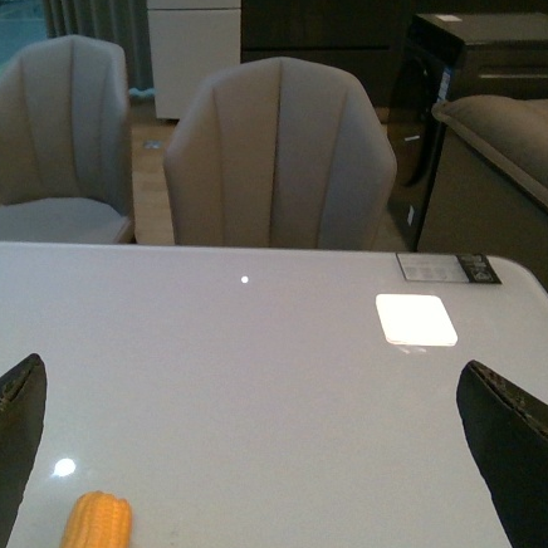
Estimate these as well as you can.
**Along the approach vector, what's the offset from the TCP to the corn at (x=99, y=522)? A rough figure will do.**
15 cm

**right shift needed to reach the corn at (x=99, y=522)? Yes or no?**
no

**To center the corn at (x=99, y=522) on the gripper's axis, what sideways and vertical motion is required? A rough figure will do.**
9 cm left, 29 cm down

